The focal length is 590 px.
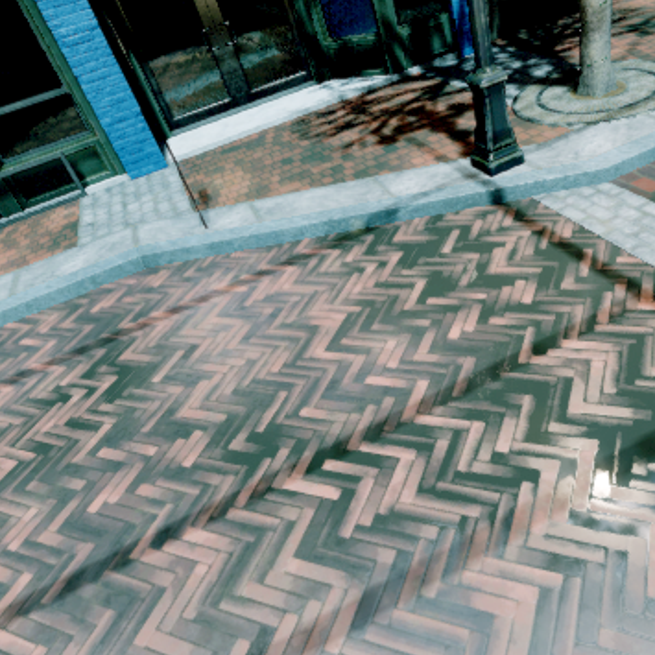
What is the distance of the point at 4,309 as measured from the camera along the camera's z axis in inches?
237

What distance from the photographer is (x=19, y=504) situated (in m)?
4.00

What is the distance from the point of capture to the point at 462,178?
5.45m

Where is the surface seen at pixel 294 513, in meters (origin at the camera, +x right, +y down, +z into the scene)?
(-0.16, 1.00, 3.24)

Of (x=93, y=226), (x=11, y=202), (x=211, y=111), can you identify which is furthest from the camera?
(x=211, y=111)

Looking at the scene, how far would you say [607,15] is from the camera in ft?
18.4

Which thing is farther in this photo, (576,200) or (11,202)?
(11,202)

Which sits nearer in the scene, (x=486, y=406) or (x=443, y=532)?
(x=443, y=532)

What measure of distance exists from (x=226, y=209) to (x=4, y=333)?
2.40 metres

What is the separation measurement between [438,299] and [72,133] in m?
5.90

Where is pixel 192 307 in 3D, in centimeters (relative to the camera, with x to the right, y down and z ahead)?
(-114, -19, 531)

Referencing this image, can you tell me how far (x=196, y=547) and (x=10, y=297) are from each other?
4.01 m

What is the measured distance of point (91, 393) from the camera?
473cm

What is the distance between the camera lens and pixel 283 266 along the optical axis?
5407mm

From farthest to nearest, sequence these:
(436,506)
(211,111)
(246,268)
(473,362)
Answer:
(211,111) → (246,268) → (473,362) → (436,506)

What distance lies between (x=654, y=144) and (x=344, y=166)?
3.15 meters

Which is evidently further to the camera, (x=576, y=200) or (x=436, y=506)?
(x=576, y=200)

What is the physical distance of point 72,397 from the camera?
15.6 feet

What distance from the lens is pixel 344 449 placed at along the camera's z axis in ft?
11.5

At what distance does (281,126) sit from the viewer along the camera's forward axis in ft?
27.2

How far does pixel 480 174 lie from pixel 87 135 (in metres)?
5.29

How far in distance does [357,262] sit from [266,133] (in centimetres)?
393

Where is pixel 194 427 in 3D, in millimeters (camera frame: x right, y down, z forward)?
(-857, 653, 4058)
